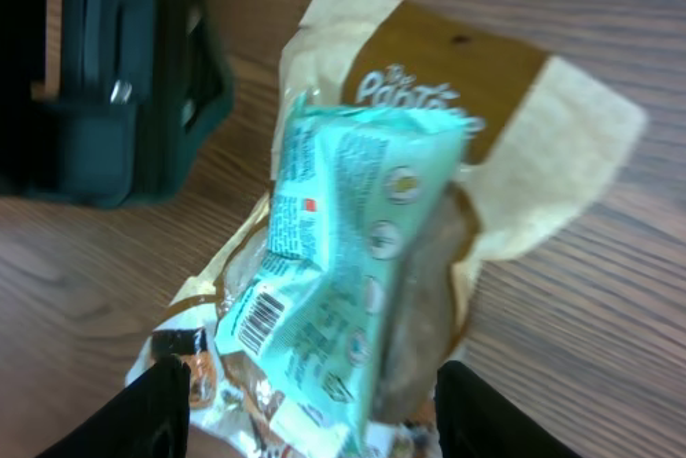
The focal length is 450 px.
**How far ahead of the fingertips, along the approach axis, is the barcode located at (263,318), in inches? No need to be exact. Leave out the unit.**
3

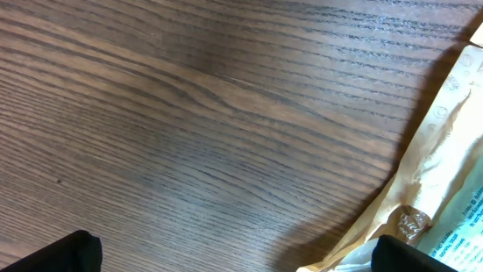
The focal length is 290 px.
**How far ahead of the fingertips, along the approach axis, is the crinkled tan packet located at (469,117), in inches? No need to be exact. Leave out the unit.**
2

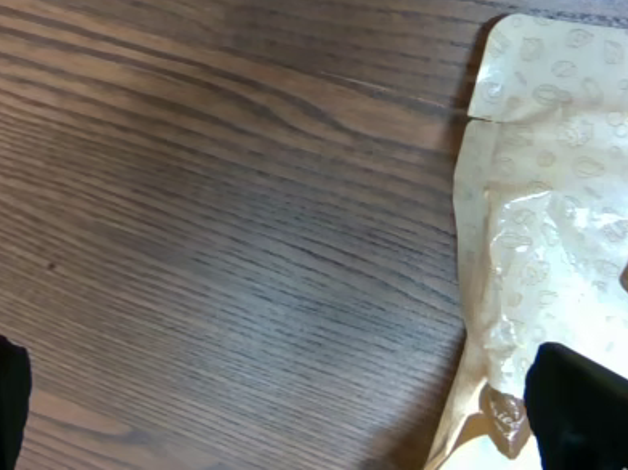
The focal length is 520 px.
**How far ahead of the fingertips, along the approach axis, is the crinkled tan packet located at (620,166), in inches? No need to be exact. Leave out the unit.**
2

